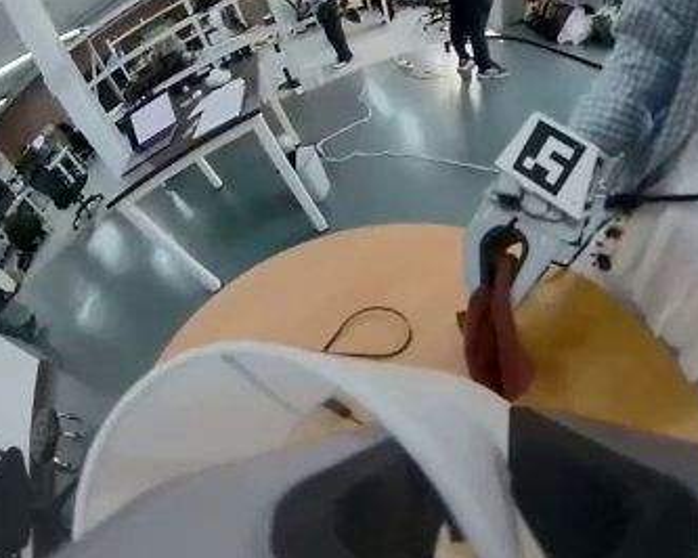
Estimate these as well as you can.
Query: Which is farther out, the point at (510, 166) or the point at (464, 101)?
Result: The point at (464, 101).
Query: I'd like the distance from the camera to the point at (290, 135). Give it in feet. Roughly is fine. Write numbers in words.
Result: Seven feet.
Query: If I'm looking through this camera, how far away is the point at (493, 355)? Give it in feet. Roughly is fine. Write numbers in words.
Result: One foot.
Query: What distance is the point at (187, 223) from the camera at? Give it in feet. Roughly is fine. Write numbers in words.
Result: Eight feet.
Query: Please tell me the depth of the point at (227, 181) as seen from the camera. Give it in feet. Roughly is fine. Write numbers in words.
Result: Eight feet.
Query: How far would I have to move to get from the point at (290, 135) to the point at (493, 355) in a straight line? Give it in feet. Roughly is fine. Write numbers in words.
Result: Seven feet.
